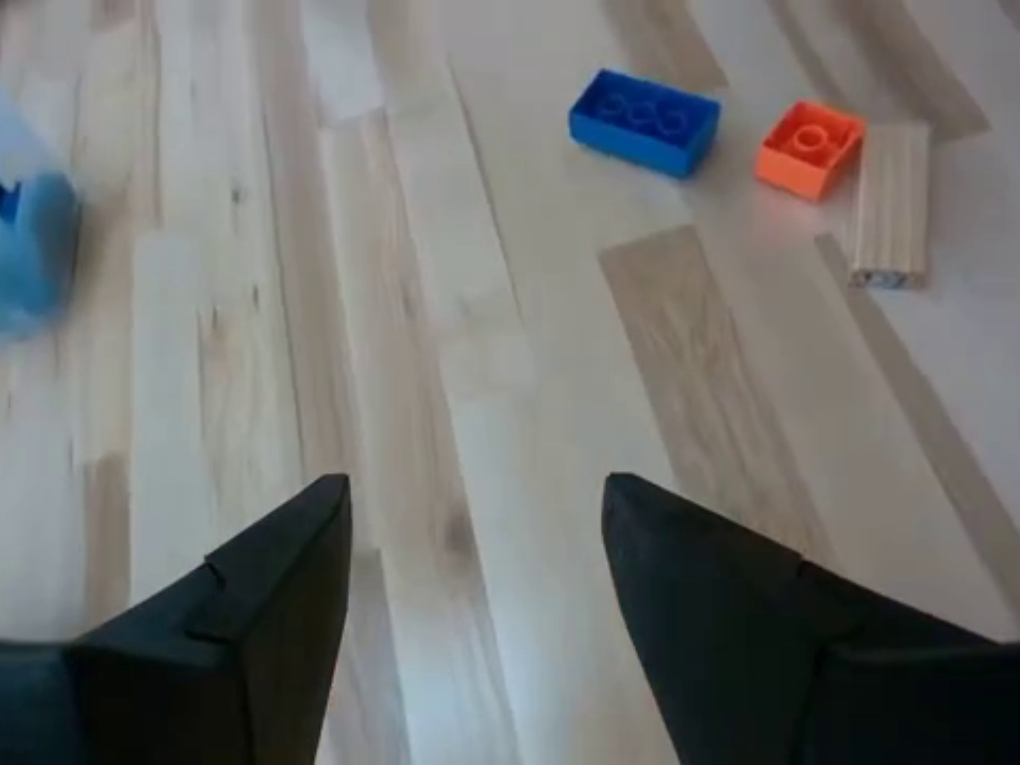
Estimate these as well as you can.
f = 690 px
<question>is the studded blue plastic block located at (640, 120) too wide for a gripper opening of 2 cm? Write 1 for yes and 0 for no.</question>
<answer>1</answer>
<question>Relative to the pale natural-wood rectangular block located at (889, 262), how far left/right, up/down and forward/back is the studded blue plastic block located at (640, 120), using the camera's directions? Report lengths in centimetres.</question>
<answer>left: 8.1 cm, up: 8.2 cm, forward: 6.2 cm</answer>
